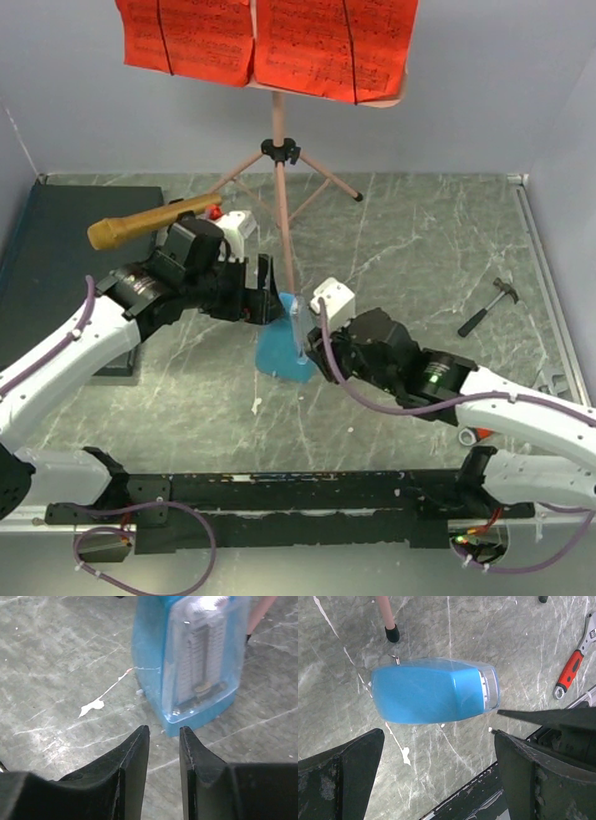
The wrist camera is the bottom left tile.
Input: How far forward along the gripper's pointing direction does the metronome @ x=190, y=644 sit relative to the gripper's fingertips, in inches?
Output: Approx. 1.1 in
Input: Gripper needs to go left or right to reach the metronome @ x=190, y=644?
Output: Right
